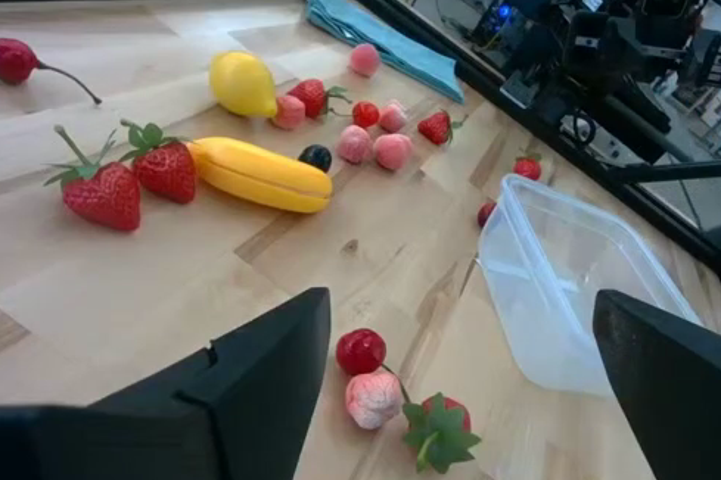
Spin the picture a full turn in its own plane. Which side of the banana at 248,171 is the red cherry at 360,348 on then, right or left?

right

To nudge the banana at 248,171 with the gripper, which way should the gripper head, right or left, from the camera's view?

left

